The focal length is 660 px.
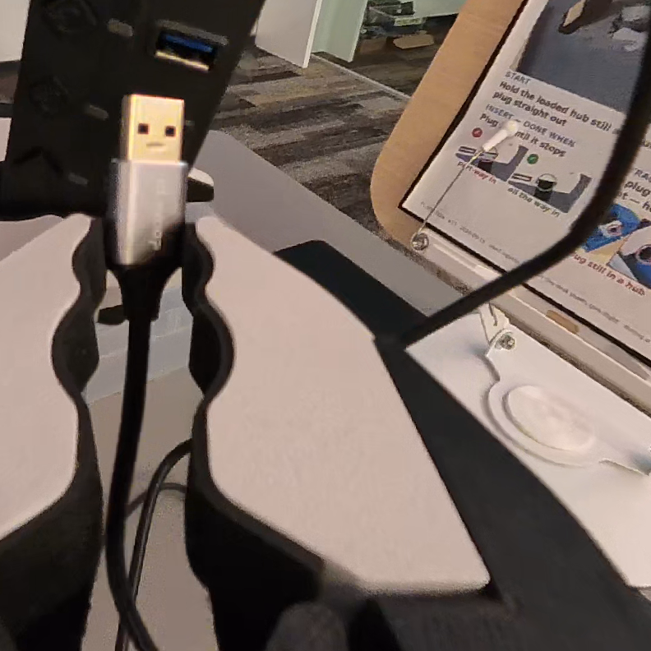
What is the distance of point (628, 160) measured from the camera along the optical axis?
167mm

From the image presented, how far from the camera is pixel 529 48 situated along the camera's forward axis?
0.455 meters

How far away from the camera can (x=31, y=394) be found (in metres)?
0.080

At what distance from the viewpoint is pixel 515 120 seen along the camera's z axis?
0.463 meters

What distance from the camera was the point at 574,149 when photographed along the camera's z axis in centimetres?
44.4

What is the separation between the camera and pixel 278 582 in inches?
2.82

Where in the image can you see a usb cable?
(130, 437)

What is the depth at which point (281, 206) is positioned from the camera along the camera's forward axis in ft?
2.498
